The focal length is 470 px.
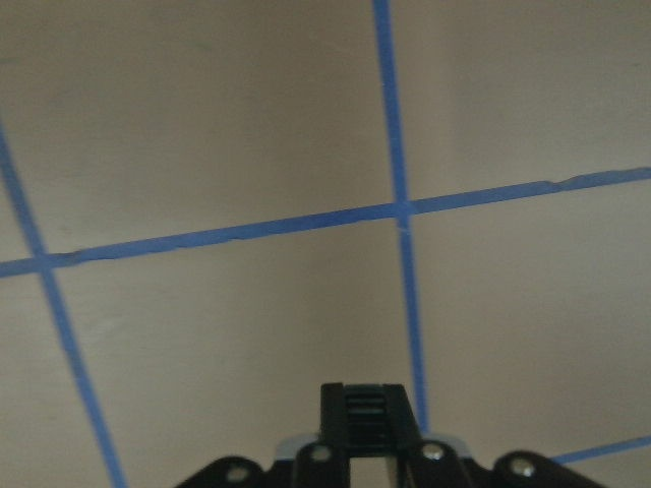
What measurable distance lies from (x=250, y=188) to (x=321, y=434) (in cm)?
20.4

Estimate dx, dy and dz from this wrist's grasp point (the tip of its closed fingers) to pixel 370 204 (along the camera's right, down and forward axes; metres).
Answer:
(0.017, -0.084, 0.159)

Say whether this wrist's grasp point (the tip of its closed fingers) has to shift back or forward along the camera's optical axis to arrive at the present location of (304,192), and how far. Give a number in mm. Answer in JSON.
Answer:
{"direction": "forward", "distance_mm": 151}

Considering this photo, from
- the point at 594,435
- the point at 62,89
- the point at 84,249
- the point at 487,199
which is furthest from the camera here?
the point at 594,435

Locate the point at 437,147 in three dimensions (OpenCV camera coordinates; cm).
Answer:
(7.3, -6.4, 31.3)

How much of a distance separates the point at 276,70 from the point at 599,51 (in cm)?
21.1

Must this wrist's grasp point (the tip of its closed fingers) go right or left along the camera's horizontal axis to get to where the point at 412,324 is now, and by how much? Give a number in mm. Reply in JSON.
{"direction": "right", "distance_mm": 51}

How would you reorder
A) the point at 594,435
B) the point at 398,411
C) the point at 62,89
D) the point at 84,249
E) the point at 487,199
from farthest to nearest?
1. the point at 594,435
2. the point at 487,199
3. the point at 84,249
4. the point at 62,89
5. the point at 398,411

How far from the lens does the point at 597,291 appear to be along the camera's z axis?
0.362m

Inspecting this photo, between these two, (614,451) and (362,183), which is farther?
(614,451)

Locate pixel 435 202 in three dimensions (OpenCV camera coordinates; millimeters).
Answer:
(74, -28, 324)

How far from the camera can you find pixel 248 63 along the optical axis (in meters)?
0.284

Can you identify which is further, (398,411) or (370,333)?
(370,333)

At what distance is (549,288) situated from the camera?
1.166 feet

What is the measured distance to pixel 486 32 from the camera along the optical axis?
0.295 metres

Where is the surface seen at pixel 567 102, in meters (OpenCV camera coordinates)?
(0.160, -0.095, 0.315)

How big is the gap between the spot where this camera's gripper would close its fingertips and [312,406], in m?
0.211

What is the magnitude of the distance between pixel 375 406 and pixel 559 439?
0.336 m

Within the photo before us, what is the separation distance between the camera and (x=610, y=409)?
39.8 centimetres

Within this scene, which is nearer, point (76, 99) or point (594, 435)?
point (76, 99)

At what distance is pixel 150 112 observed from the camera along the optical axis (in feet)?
0.935

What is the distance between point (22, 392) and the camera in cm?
32.7

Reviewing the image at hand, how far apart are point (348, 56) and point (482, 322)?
21.4 centimetres

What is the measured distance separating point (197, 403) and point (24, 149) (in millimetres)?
204

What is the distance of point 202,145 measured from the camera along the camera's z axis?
294mm

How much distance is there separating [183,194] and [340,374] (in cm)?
17.3

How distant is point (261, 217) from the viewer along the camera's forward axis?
0.312 m
